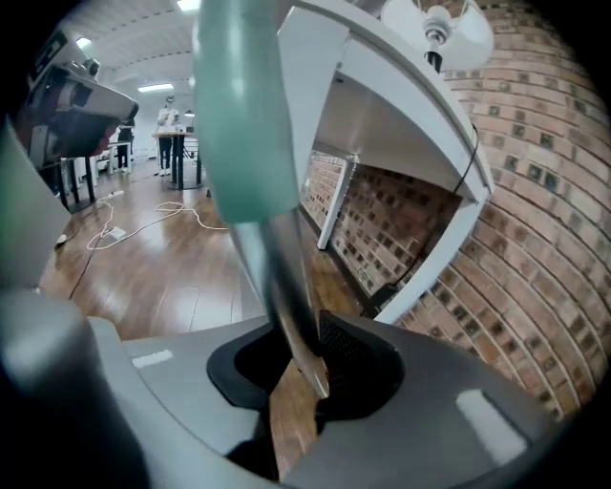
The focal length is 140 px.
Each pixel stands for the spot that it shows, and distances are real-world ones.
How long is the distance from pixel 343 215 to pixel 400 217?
0.448 m

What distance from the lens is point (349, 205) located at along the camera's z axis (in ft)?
3.002

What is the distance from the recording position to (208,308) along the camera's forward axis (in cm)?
51.7

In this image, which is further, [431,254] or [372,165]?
[372,165]

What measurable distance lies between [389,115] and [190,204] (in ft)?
5.772

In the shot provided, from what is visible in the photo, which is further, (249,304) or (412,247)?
(249,304)

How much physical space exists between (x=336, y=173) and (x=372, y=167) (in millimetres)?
412

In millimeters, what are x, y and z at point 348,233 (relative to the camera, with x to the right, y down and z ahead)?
(268, -45, 915)

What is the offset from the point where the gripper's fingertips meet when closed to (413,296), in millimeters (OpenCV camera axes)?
(374, 141, 308)

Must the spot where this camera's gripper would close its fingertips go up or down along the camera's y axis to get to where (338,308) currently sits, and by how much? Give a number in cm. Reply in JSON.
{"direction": "down", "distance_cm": 30.2}

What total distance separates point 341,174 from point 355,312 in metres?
0.841

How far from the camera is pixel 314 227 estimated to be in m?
1.413

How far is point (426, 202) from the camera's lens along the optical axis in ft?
1.497

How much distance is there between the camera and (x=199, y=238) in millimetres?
874

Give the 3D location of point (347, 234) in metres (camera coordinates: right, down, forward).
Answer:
(0.263, -0.039, 0.920)

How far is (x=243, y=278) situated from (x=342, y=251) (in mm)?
640

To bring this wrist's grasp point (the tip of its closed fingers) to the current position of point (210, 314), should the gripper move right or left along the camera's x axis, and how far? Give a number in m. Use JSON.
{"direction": "left", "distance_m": 0.399}

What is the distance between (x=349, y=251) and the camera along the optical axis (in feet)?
2.931

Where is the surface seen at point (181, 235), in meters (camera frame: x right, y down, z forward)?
(-0.901, -0.036, 0.841)

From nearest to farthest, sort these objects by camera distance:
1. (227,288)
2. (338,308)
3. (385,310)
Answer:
(385,310) < (227,288) < (338,308)

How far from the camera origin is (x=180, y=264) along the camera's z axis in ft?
2.126

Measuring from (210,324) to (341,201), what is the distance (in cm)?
100.1

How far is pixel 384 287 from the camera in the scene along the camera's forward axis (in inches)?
24.17

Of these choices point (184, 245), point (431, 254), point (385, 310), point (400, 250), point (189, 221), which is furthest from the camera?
point (189, 221)

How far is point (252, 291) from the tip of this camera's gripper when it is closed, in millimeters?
647

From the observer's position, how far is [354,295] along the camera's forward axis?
80.5 cm
